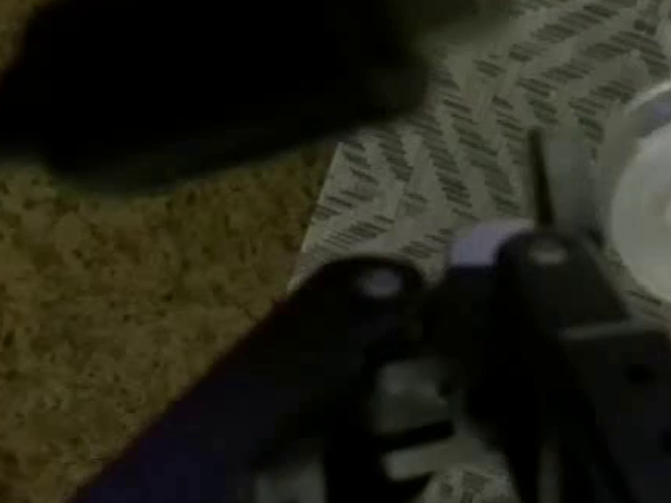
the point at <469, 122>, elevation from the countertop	0.0 cm
